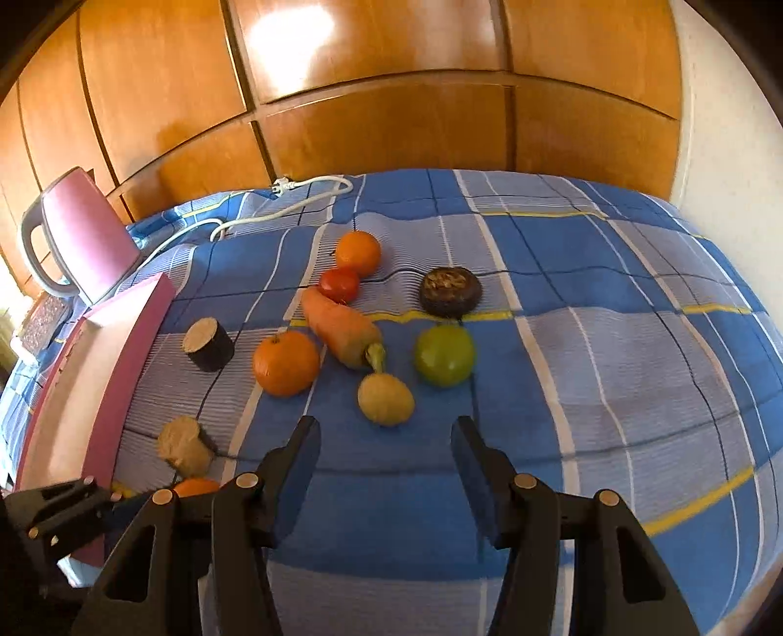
The green fruit @ (444, 354) vs the dark round fruit @ (449, 292), which is nearer the lens?
the green fruit
Let's figure out how wide the green fruit @ (444, 354) is. Answer in mm. Roughly is fine.
about 32 millimetres
Please tell me the depth of the carrot @ (349, 334) as seen from the camera. Answer in mm. Roughly is fine.
about 168 millimetres
